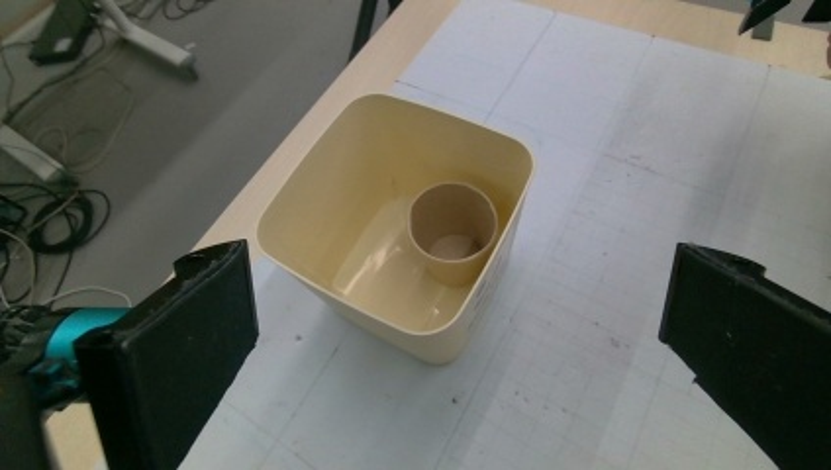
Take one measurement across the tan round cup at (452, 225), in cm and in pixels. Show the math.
True size ≈ 8.7 cm
Edge pixels: (452, 183), (452, 284)
Size in the image = 284 − 183 = 101 px
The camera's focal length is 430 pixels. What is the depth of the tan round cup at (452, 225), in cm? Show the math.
Depth = focal length × true size / size in the image = 430 × 8.7 / 101 = 37.0 cm
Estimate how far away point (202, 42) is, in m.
1.642
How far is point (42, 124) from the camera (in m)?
1.533
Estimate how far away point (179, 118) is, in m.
1.468
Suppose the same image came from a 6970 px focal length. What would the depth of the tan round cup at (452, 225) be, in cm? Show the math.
Depth = focal length × true size / size in the image = 6970 × 8.7 / 101 = 600.4 cm
